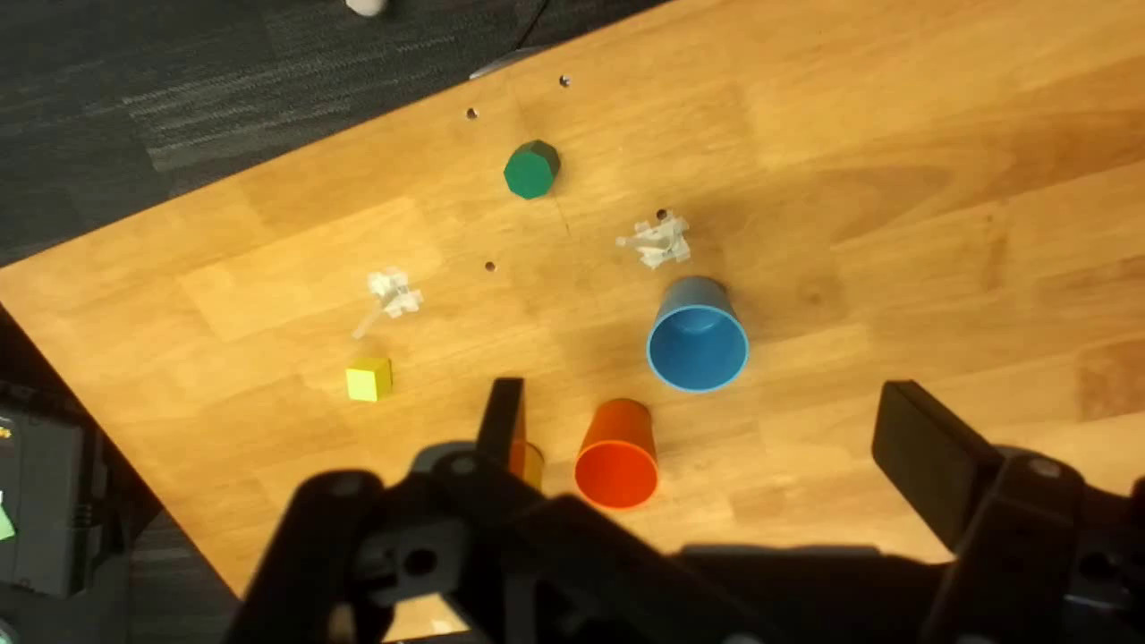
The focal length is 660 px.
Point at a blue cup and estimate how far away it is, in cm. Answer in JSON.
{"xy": [698, 338], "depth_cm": 57.6}
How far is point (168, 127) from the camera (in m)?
1.371
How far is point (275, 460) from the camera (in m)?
0.736
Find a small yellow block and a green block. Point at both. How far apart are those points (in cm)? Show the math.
Small yellow block: at (368, 374), depth ≈ 62.7 cm
Green block: at (534, 162), depth ≈ 50.0 cm
Offset across the image ≈ 23.9 cm
Depth offset = 62.7 − 50.0 = 12.7 cm
Straight-line distance = √(offset across the image² + depth offset²) = √(23.9² + 12.7²) = 27.1 cm
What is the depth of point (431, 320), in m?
0.623
